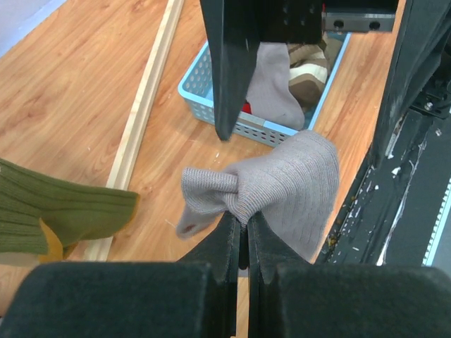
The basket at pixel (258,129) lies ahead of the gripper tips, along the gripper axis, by 26.8 cm.
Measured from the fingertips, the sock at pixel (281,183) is 2.7 cm away.
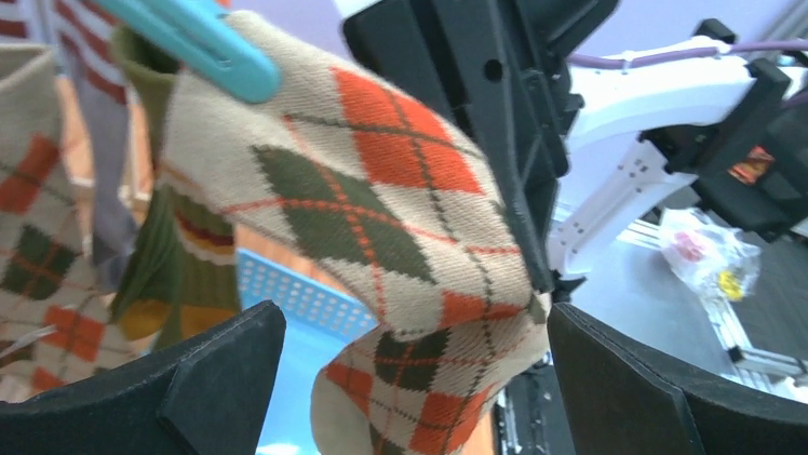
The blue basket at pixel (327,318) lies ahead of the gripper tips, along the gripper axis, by 21.2 cm.
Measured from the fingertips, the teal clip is 10.3 cm away.
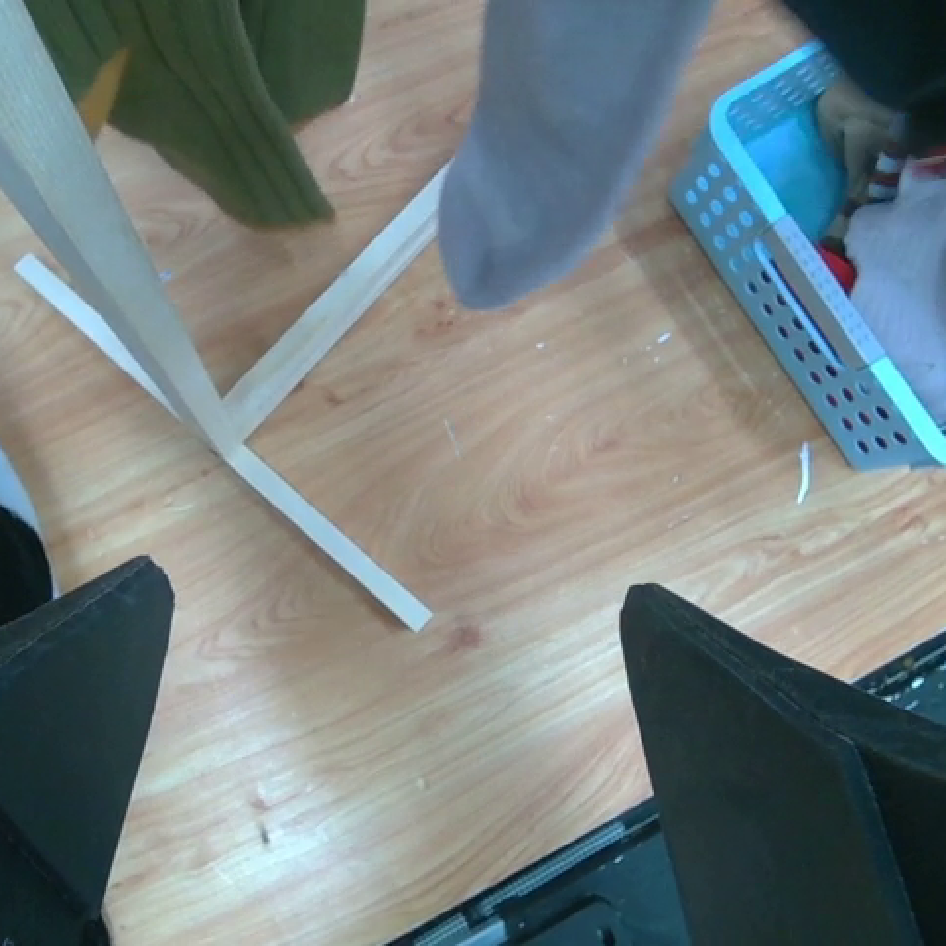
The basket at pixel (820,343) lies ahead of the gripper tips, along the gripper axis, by 24.6 cm.
